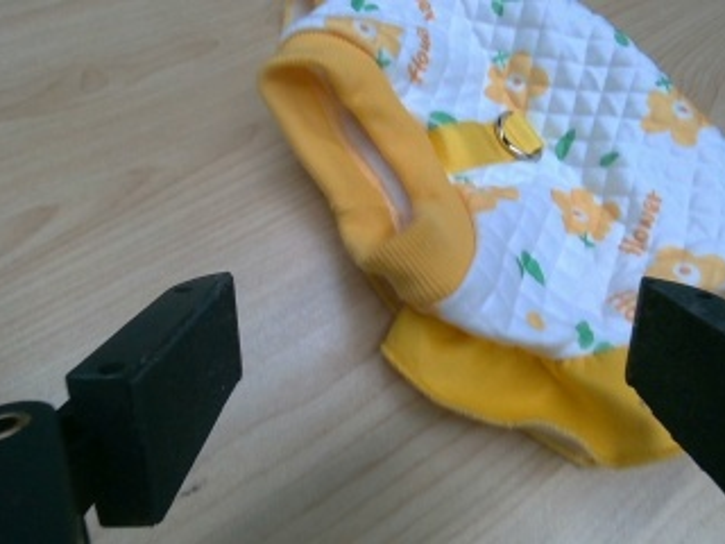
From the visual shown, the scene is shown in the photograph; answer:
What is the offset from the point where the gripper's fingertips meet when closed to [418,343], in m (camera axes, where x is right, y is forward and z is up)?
(0.003, 0.043, -0.015)

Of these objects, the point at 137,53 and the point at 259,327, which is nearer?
the point at 259,327

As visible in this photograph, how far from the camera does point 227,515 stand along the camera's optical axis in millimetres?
140

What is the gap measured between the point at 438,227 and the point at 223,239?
8.2cm

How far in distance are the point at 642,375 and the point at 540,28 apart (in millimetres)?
179

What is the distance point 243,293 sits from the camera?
0.569ft

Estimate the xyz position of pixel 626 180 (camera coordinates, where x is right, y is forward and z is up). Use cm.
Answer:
(10.4, 18.8, 3.6)

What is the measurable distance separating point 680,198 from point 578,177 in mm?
39

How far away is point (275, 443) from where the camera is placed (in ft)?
0.492

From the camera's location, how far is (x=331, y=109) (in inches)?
7.36

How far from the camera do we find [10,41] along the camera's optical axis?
22.2cm

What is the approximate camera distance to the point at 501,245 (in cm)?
16.1

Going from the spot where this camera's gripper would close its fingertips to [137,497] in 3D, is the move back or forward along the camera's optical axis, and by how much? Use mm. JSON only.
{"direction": "back", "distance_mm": 46}

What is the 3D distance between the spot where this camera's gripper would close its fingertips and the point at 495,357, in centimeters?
5.8

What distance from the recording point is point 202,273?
0.176 m

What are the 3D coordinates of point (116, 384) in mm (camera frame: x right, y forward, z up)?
(-31, 63, -14)

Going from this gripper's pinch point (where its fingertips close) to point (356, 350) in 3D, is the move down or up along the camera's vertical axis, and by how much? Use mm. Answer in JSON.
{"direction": "down", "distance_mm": 19}

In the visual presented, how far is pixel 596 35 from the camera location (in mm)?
204

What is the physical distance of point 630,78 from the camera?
0.197 m

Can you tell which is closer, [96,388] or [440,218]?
[96,388]

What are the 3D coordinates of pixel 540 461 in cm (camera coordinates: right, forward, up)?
(5.7, 15.5, -6.1)

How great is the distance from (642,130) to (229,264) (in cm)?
16.9

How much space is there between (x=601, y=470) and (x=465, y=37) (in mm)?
182

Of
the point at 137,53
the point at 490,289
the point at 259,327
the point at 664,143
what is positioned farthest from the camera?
the point at 137,53

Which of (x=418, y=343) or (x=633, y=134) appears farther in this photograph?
(x=633, y=134)

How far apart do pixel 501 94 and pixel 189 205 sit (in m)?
0.142

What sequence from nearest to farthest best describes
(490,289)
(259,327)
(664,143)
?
1. (490,289)
2. (259,327)
3. (664,143)
